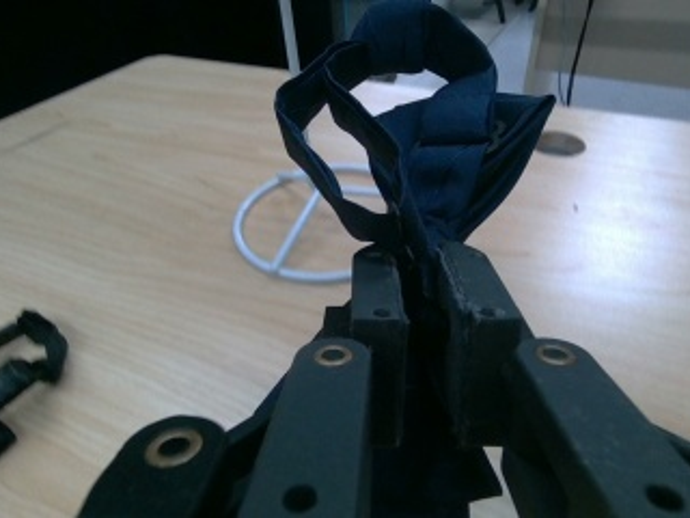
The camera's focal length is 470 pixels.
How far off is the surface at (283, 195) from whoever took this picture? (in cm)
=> Its depth is about 36.9 cm.
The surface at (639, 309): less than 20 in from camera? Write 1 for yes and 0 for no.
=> 1
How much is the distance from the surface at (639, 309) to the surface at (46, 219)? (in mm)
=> About 415 mm, straight-line.
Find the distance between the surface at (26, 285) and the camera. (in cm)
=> About 31.3 cm.
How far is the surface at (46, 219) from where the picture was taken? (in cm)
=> I'd estimate 37.1 cm.
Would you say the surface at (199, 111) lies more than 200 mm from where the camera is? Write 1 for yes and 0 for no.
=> 1
